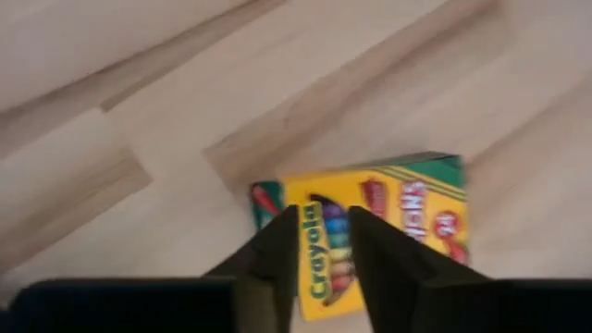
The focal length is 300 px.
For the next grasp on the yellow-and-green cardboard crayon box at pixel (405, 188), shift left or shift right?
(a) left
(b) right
b
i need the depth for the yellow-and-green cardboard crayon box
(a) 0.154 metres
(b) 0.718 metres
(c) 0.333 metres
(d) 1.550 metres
a
